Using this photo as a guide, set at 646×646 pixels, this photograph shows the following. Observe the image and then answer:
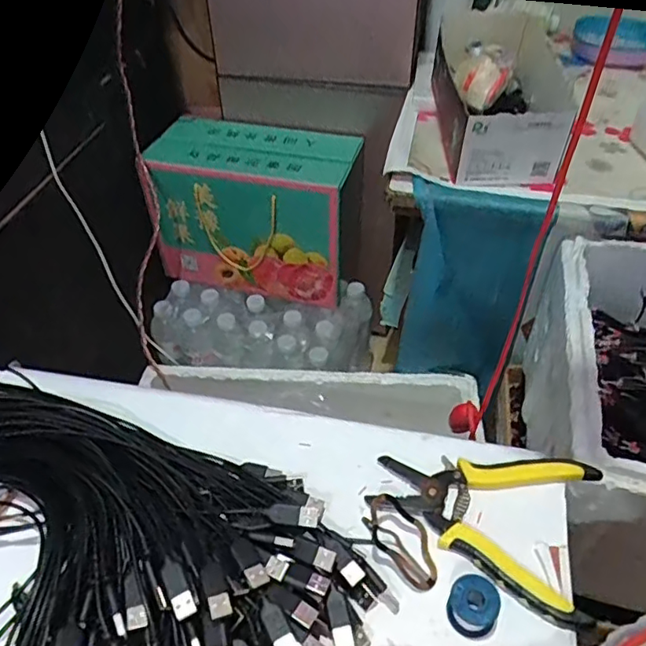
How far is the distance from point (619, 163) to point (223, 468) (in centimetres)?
60.6

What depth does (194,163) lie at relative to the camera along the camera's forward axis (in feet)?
2.920

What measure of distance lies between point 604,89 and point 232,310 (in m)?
0.644

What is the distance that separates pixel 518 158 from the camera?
66.2 centimetres

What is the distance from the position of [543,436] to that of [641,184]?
33.1 cm

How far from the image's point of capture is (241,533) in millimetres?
376

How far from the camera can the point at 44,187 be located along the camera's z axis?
679 millimetres

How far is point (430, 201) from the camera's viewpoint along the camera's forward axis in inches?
26.56

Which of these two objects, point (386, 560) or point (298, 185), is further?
point (298, 185)

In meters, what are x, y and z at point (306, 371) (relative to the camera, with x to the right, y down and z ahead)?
(-0.025, 0.074, 0.886)

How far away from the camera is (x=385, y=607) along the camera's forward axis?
1.243ft

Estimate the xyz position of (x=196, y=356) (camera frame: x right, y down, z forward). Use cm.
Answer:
(-21.7, 5.8, 100.0)

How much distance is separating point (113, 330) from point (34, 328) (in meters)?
0.130

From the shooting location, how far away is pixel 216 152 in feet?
2.935

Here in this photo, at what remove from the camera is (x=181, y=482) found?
1.365 ft

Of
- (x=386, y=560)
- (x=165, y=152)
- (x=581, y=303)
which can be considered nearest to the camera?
(x=386, y=560)

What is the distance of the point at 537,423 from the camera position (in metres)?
0.652

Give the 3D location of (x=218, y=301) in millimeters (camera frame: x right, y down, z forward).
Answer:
(-184, -38, 1029)

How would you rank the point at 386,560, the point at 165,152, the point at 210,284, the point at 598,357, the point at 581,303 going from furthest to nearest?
the point at 210,284 > the point at 165,152 > the point at 581,303 > the point at 598,357 > the point at 386,560

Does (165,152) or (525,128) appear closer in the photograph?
(525,128)

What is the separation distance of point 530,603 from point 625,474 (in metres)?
0.152

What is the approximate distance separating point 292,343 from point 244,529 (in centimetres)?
56.7

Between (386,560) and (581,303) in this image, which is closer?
(386,560)
